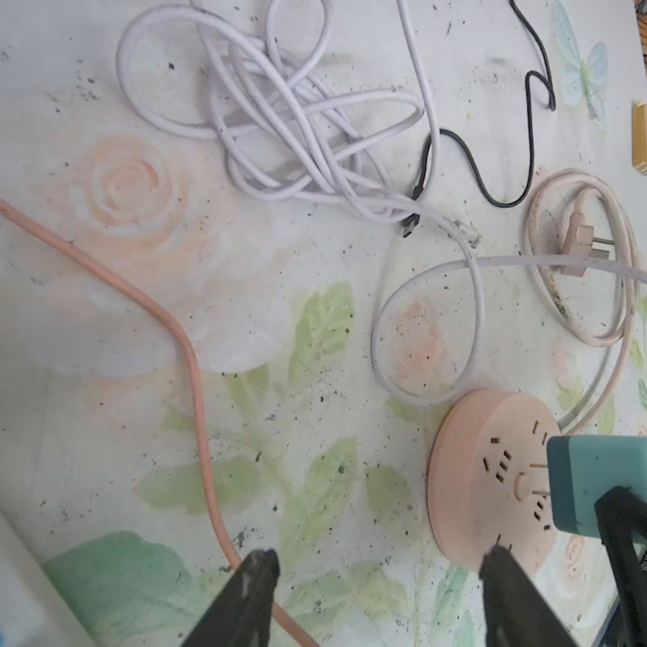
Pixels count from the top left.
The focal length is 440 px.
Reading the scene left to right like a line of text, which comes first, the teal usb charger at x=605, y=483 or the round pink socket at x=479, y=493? the round pink socket
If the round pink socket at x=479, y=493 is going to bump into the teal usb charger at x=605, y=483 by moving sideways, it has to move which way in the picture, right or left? right
